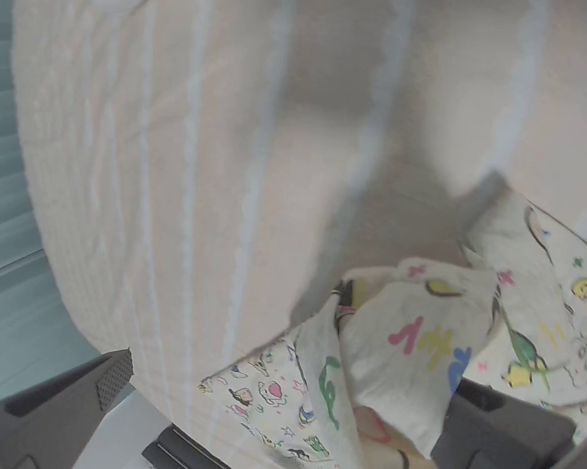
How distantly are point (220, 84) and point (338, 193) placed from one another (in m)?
0.129

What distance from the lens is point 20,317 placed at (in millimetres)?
829

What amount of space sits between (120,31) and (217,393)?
1.869 feet

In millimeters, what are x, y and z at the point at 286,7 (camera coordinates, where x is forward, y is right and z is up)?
(141, 2, 156)

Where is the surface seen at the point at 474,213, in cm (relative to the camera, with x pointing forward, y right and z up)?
(15.0, 11.5, 1.2)

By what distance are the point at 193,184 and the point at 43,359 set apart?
1744 millimetres

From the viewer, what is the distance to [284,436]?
369 mm

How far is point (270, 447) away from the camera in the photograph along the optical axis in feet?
1.369

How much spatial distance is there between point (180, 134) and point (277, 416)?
0.409 meters

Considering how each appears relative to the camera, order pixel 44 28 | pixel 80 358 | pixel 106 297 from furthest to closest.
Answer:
pixel 80 358
pixel 106 297
pixel 44 28

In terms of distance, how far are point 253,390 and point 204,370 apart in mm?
106

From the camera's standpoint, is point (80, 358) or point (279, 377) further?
point (80, 358)

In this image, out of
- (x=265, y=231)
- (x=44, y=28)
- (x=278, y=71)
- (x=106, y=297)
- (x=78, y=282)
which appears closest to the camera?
(x=278, y=71)

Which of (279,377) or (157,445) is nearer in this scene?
(279,377)

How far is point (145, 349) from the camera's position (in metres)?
0.505

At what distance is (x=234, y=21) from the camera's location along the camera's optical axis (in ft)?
0.519

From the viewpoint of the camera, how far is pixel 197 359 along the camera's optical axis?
39.1 cm

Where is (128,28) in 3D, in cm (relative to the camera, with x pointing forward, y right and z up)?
(19.5, -17.2, 23.0)

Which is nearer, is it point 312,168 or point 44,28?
point 312,168

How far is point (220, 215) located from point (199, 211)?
0.092ft

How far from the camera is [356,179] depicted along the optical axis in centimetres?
17.4

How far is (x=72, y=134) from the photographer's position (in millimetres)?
321

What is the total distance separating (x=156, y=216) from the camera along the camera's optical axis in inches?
11.36
